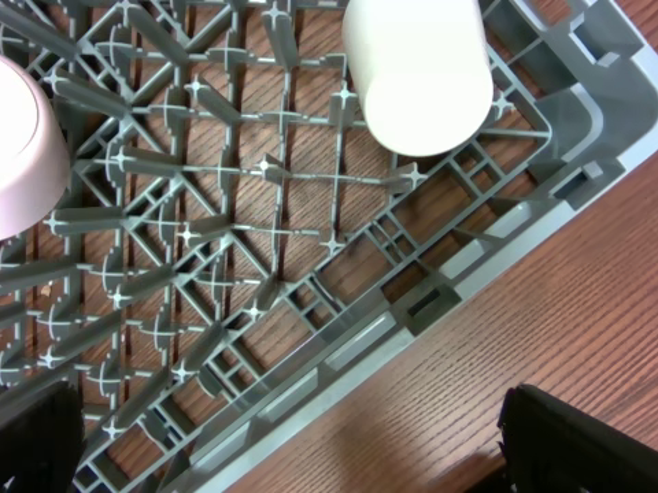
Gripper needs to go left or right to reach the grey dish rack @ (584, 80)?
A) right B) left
A

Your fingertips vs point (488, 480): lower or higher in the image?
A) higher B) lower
A

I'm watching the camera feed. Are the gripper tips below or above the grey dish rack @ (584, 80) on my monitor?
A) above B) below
B

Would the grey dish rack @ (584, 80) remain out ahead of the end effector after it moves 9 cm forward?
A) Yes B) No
A

